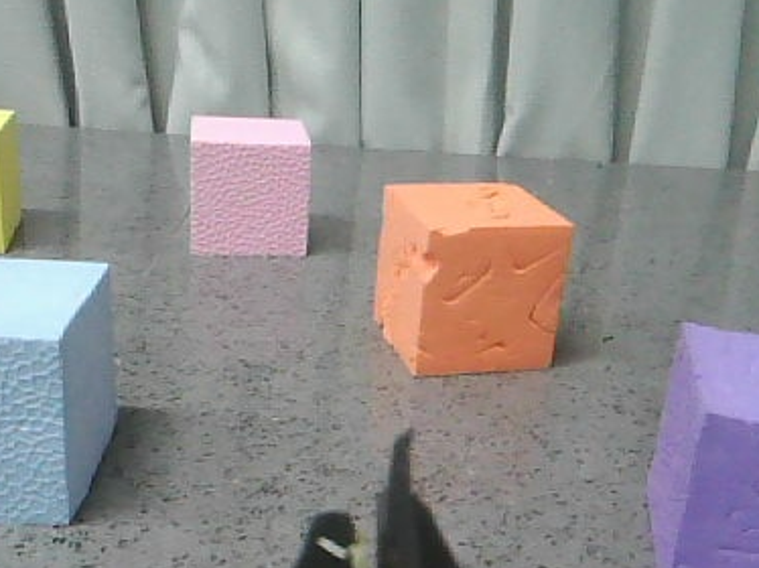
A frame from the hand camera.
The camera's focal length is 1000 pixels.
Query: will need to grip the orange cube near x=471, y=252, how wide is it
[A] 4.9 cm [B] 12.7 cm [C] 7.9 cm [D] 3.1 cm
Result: [C]
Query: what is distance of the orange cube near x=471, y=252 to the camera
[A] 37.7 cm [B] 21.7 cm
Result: [A]
